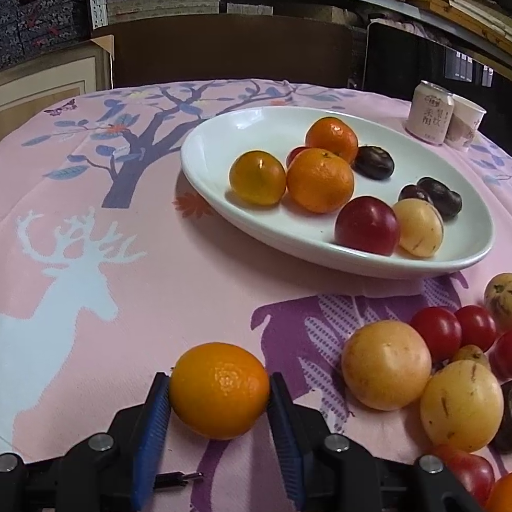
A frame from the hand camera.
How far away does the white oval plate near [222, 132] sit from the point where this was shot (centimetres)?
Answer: It's 26.1 centimetres away.
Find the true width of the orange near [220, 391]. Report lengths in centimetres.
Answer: It measures about 3.5 centimetres.
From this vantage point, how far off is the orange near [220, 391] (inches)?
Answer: Its depth is about 4.0 inches.
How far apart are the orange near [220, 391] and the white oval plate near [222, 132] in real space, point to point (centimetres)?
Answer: About 24.2 centimetres apart.
